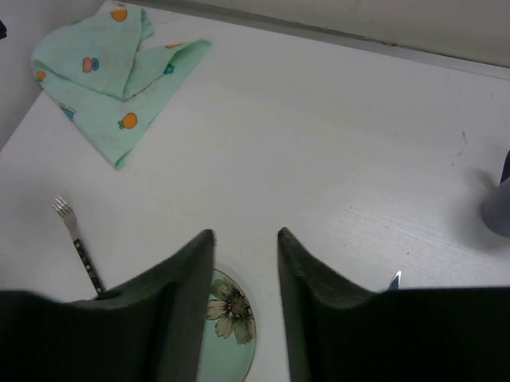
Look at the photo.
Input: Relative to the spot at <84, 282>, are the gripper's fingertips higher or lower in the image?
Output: higher
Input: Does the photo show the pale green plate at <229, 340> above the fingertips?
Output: no
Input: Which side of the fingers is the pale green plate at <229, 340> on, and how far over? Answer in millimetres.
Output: 34 millimetres left
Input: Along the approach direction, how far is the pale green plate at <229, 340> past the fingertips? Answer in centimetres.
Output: 4.5 centimetres
